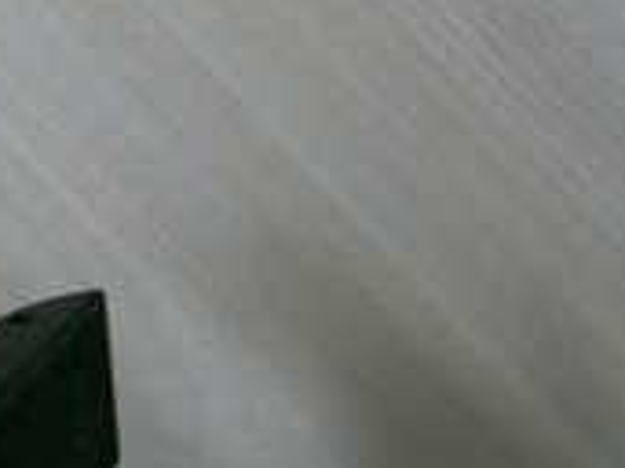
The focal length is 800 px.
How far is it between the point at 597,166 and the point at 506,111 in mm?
18

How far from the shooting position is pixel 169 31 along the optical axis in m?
0.142

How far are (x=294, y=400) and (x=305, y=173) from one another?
1.57 inches

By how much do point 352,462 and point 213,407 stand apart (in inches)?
1.05

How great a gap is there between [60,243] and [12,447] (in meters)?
0.076

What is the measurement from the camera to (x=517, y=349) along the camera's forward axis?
0.441 ft

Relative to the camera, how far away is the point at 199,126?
0.141m

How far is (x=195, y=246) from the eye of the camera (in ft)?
0.465

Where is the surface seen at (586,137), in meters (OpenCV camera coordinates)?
(0.046, -0.016, 0.132)

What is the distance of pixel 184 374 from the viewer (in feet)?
0.467

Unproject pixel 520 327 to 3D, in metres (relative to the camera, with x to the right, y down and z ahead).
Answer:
(0.036, 0.016, 0.134)

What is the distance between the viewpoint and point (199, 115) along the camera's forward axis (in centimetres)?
14.1

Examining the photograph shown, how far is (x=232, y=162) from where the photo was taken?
141 mm

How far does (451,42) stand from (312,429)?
0.234ft

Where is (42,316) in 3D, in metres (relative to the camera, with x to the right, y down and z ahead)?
(-0.030, 0.009, 0.090)

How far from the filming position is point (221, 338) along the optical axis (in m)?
0.141

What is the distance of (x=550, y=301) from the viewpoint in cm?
13.3
